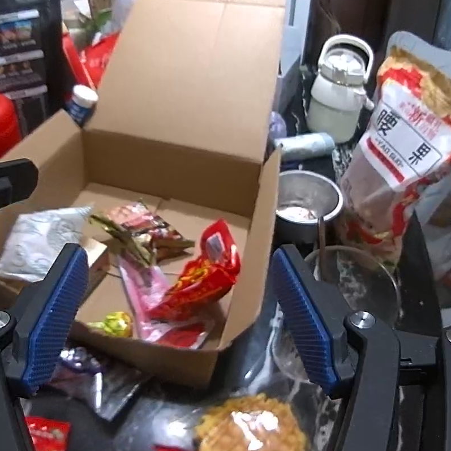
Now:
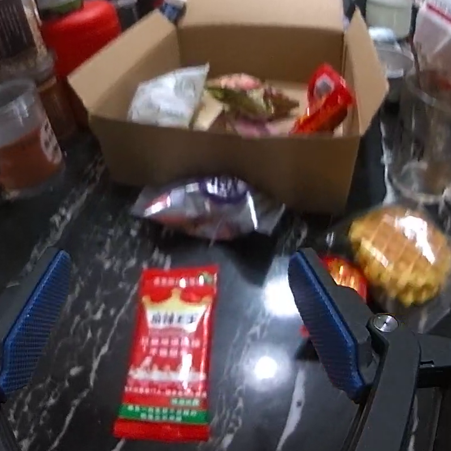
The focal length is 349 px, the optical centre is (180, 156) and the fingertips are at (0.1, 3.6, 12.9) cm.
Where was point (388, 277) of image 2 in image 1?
out of view
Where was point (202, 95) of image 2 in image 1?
[83, 233]
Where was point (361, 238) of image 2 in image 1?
[204, 437]
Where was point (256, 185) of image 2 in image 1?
[114, 358]
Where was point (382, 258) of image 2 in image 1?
out of view
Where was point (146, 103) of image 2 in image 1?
[14, 252]
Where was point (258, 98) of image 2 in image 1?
[142, 245]
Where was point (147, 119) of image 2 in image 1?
[12, 273]
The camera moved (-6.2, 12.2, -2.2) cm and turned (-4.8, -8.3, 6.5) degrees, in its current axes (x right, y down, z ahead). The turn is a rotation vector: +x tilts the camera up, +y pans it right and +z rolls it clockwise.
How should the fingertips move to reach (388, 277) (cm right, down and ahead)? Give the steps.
In image 1: out of view, so can't triangulate
Depth by eye ≈ 19.2 cm
Right of the camera ≈ 13.8 cm
Down from the camera ≈ 8.1 cm
Offset = (right, down, depth) − fingertips = (13.8, 8.1, 19.2) − (0.1, 3.6, 12.9) = (13.7, 4.5, 6.3) cm
If I closed now, would that point be between the fingertips? no
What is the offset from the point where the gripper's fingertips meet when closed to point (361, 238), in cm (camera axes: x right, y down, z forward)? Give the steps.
In image 1: (204, 437)
Lens distortion: too large to triangulate
Depth by eye ≈ 22.3 cm
Right of the camera ≈ 13.1 cm
Down from the camera ≈ 6.0 cm
Offset = (right, down, depth) − fingertips = (13.1, 6.0, 22.3) − (0.1, 3.6, 12.9) = (13.0, 2.4, 9.4) cm
If I closed now, would that point be between the fingertips? no
